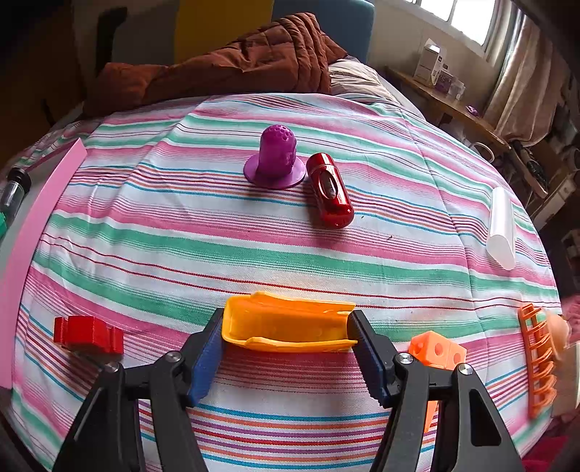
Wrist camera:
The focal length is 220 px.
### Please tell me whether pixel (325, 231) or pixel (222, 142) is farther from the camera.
Pixel (222, 142)

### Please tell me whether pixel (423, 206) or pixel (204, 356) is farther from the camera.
Pixel (423, 206)

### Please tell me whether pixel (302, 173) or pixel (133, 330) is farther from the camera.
Pixel (302, 173)

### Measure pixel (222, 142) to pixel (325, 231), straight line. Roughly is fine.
0.15 m

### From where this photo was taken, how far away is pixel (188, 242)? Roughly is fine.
0.15 m

